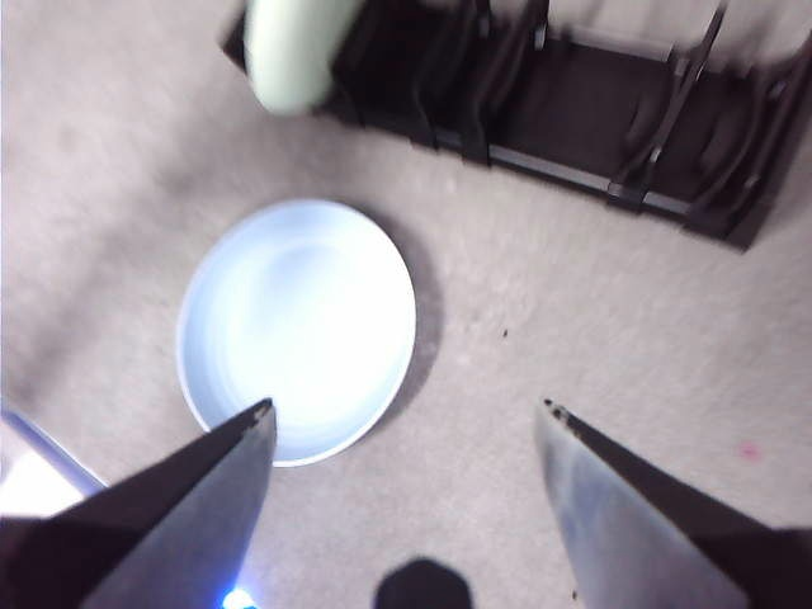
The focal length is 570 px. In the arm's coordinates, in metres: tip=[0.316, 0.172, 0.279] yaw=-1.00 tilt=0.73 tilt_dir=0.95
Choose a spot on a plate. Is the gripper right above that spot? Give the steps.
Plate: at (297, 314)
Spot straight below the gripper: (538, 456)
Gap right in the image ≈ -0.182 m
Gap up in the image ≈ 0.110 m
Image right, in the arm's axes = (cos(yaw), sin(yaw)) = (cos(-1.00), sin(-1.00)) = (0.540, -0.841)
Image up, in the arm's axes = (-sin(yaw), cos(yaw)) = (0.841, 0.540)
Move = gap right × image right + gap up × image up = -0.182 × (0.540, -0.841) + 0.110 × (0.841, 0.540) = (-0.006, 0.212) m
New position = tip + move = (0.316, 0.172) + (-0.006, 0.212) = (0.310, 0.384) m
Length of the move = √((-0.006)² + 0.212²) = 0.212 m
Lined up (within 0.02 m)? 0.212 ≥ 0.02, so no
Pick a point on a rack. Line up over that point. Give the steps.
Rack: at (687, 164)
Spot straight below the gripper: (538, 456)
Gap right in the image ≈ 0.108 m
Gap up in the image ≈ 0.185 m
Image right, in the arm's axes = (cos(yaw), sin(yaw)) = (cos(-1.00), sin(-1.00)) = (0.540, -0.841)
Image up, in the arm's axes = (-sin(yaw), cos(yaw)) = (0.841, 0.540)
Move = gap right × image right + gap up × image up = 0.108 × (0.540, -0.841) + 0.185 × (0.841, 0.540) = (0.214, 0.009) m
New position = tip + move = (0.316, 0.172) + (0.214, 0.009) = (0.530, 0.181) m
Length of the move = √(0.214² + 0.009²) = 0.214 m
Lined up before moving (within 0.02 m)? 0.214 ≥ 0.02, so no
